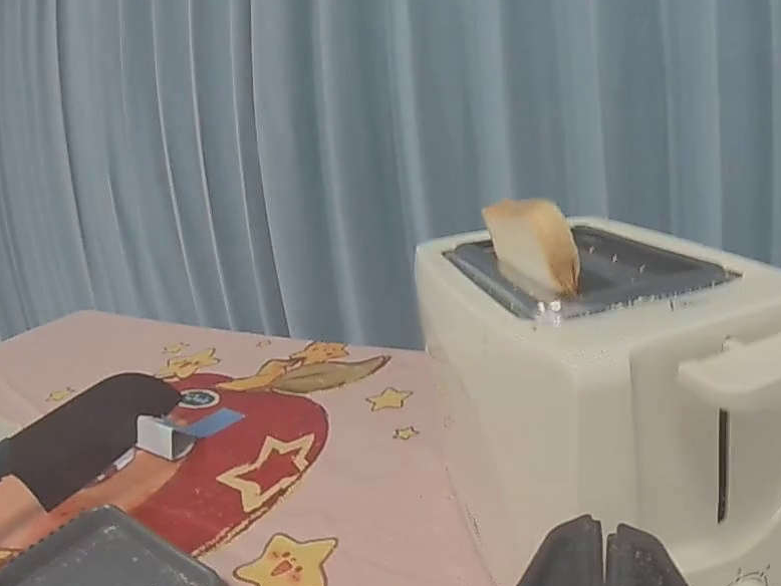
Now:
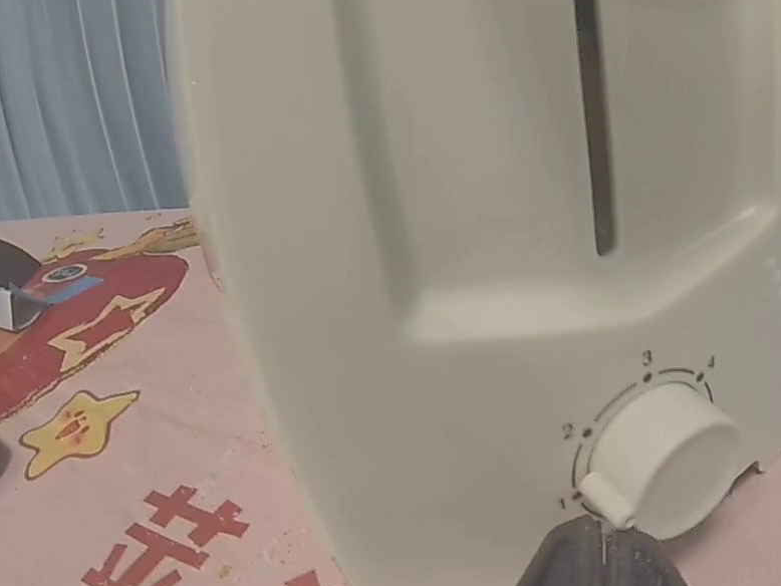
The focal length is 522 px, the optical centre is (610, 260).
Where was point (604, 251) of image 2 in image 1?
[720, 520]
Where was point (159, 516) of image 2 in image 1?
out of view
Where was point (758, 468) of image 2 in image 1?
out of view
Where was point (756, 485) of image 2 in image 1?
out of view
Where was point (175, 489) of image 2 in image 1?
out of view
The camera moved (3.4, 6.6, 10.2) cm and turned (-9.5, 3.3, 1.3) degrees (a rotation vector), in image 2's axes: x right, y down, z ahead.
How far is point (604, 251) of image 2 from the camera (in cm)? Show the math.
In image 1: (720, 520)
Lens distortion: too large to triangulate
Depth ~ 9.0 cm
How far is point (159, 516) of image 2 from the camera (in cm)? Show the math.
In image 1: out of view, so can't triangulate
Depth ~ 12.3 cm
